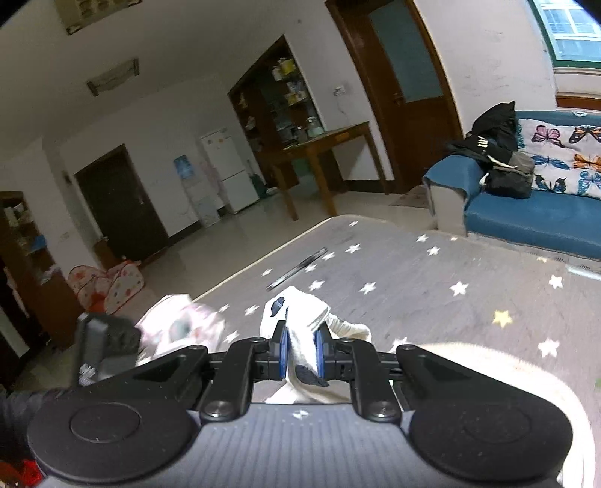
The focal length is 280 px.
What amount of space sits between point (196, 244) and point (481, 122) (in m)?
3.75

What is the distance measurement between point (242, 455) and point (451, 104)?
2244mm

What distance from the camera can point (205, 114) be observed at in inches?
168.93

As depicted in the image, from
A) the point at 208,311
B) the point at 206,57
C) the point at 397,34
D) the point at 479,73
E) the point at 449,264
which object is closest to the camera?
the point at 449,264

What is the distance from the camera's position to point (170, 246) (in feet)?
14.89

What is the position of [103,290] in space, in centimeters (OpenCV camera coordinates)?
(-245.7, 38.4, 288.4)

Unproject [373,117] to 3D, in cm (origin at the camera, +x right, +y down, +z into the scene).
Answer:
(69.8, -133.0, 231.0)

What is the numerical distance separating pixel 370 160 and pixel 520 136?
5.521 feet

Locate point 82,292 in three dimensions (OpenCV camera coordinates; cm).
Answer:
(-291.1, 44.1, 291.0)

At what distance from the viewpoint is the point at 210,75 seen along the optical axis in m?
4.11

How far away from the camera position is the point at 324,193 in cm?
236.0

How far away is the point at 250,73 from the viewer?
345.8 centimetres

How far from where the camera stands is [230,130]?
4.56 m

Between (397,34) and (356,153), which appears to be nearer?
(397,34)

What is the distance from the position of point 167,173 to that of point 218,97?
1.68 meters

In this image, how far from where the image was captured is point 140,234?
13.982 feet

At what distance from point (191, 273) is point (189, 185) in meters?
2.21

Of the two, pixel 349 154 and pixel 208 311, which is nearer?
pixel 208 311

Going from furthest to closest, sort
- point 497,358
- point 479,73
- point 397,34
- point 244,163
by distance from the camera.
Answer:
point 244,163, point 397,34, point 479,73, point 497,358

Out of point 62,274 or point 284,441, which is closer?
point 284,441

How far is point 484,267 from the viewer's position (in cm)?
34.7

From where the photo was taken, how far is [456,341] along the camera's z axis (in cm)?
27.2

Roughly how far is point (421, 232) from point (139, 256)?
484.5 centimetres
